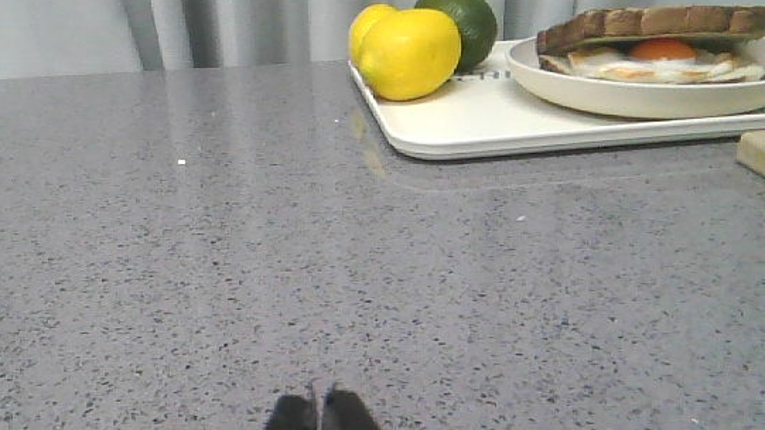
<question>If a scanner swept across the photo starting from its right edge, which would it reach first, the bread at (597, 26) or the lemon at (412, 47)?</question>
<answer>The bread.</answer>
<question>If the round white plate at (628, 99) were shoved to the right across the picture, would it head toward the middle or the edge?</question>
<answer>The edge.</answer>
<question>Suppose the bread at (597, 26) gets towed away from the lemon at (412, 47). Which side of the bread at (597, 26) is at the back, left or right?</question>
<answer>Left.</answer>
